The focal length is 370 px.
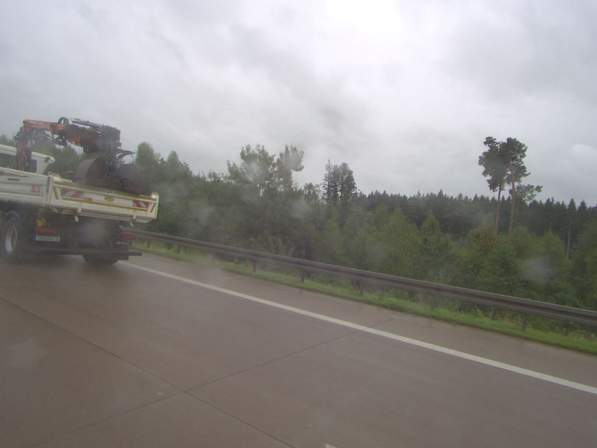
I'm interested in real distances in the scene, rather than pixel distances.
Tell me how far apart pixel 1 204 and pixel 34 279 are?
3645 millimetres

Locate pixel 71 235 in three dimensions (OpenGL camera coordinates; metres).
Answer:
(-4.56, -0.22, -7.47)

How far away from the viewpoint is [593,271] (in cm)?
3557

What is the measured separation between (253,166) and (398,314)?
2779cm

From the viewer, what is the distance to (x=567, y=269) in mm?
49002

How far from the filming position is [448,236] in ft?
102

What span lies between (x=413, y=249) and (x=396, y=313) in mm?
23918

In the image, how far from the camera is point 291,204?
1264 inches

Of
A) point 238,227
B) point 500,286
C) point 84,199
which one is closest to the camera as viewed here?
point 84,199

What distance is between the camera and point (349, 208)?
54.6 m

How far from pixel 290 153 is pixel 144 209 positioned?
27.4 metres

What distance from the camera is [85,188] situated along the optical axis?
7.04 m

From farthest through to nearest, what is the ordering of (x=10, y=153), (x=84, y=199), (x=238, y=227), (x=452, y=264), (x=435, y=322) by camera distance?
(x=238, y=227)
(x=452, y=264)
(x=10, y=153)
(x=435, y=322)
(x=84, y=199)

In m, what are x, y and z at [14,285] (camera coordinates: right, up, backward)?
(-4.86, -1.01, -6.35)

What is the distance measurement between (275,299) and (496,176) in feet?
175

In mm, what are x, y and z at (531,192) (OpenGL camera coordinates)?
(32911, 4238, -51533)

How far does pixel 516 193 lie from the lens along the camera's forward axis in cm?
5225

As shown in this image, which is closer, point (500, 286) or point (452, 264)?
point (500, 286)

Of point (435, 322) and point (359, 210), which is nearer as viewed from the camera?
point (435, 322)

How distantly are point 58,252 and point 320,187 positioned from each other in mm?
27647

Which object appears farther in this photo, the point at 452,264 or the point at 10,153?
the point at 452,264

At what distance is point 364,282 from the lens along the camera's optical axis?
1024 cm

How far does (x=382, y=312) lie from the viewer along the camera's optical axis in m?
8.33
